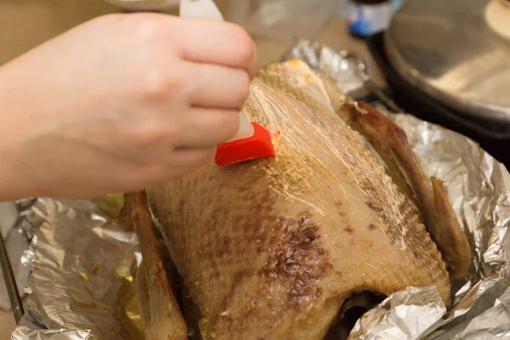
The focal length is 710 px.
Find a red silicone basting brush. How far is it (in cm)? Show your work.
Location: (246, 148)
Endpoints: (214, 159), (272, 138)
Size in the image = sqrt((272 - 214)^2 + (159 - 138)^2) = 62 px
True size: about 3.6 cm
Depth = focal length * true size / size in the image = 710 * 3.6 / 62 = 41.2 cm
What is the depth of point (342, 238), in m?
0.404
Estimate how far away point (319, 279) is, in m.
0.392
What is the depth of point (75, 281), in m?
0.514
